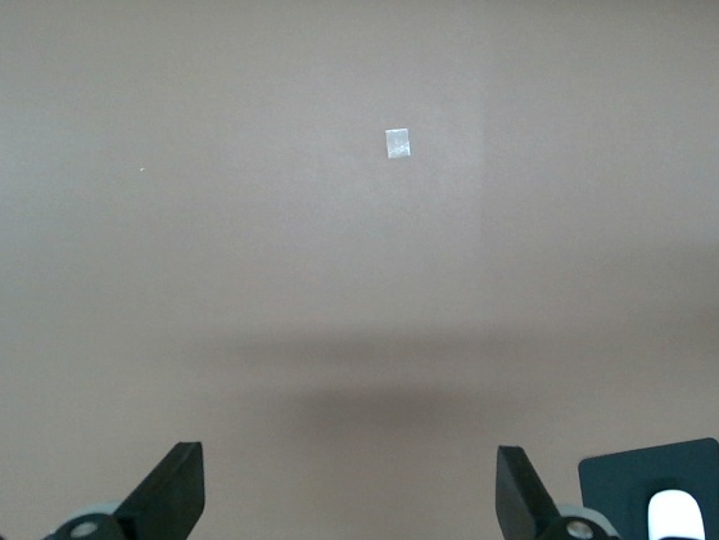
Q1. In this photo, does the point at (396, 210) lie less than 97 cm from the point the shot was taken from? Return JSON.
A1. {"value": true}

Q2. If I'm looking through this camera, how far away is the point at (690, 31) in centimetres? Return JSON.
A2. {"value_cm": 51.0}

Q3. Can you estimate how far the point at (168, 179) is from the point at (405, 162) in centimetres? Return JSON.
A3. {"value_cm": 25.9}

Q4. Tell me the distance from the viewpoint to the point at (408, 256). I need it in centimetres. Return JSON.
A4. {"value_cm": 54.5}

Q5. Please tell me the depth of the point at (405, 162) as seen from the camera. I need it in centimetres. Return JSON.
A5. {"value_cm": 53.7}

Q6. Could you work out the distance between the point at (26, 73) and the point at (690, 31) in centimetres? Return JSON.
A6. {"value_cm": 71.5}

